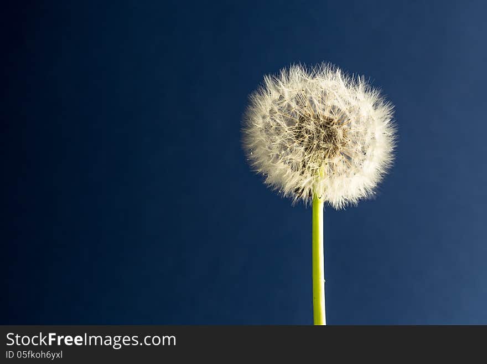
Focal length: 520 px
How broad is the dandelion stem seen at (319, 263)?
My estimate is 0.3 cm.
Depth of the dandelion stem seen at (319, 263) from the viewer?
15.2 cm or so.
